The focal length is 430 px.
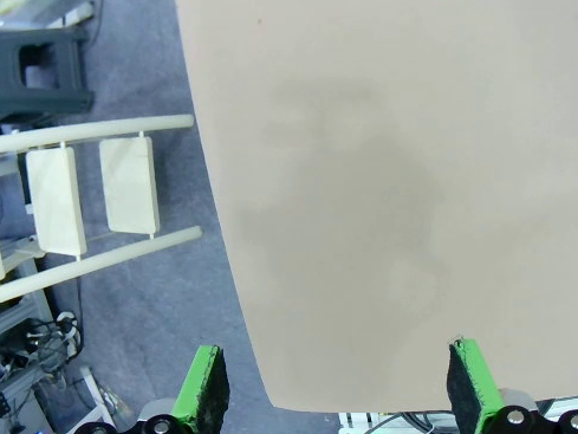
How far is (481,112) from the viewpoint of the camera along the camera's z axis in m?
0.29

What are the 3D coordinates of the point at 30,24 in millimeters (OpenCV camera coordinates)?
(-1101, -816, 1450)

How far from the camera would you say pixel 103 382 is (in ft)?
6.04

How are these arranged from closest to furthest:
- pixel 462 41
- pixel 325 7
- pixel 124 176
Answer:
pixel 462 41, pixel 325 7, pixel 124 176

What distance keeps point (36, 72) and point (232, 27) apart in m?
1.54

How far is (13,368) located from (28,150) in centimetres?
124.5

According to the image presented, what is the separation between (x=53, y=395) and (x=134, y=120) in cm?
187.4

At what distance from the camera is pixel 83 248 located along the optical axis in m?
1.12

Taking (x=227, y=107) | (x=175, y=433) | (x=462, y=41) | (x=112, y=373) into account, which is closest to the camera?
(x=175, y=433)

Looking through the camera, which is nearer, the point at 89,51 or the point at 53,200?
the point at 53,200

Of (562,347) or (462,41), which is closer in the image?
(462,41)

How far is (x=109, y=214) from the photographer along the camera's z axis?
1.29 meters

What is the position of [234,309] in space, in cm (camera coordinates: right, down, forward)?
(-18.7, 31.0, 142.1)

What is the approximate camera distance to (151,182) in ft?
3.94

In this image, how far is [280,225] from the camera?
0.37m

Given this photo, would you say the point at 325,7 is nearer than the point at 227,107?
Yes

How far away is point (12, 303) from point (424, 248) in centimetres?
191.4

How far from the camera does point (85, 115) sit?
56.72 inches

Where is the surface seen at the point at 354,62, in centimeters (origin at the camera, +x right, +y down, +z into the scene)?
(4.8, -11.9, 31.3)

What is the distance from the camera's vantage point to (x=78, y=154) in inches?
60.04

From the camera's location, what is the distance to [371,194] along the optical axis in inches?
13.20

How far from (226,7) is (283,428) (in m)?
1.52

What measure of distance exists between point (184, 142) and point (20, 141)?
0.54m
